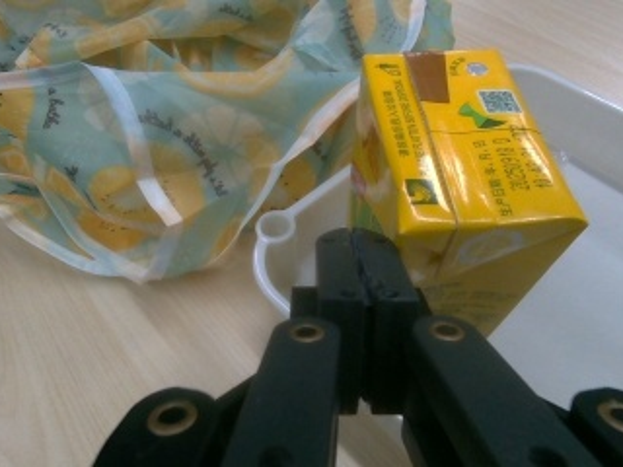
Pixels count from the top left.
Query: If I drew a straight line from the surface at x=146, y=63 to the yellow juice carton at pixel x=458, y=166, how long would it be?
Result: 9.5 in
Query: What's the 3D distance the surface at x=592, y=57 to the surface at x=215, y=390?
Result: 14.1 in
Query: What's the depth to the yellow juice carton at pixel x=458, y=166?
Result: 3.4 in
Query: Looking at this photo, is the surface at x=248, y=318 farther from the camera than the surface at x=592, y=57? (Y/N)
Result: N
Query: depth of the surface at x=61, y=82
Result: 7.0 in
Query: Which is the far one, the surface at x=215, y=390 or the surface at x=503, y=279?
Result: the surface at x=215, y=390
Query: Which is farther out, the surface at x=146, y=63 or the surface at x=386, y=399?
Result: the surface at x=146, y=63
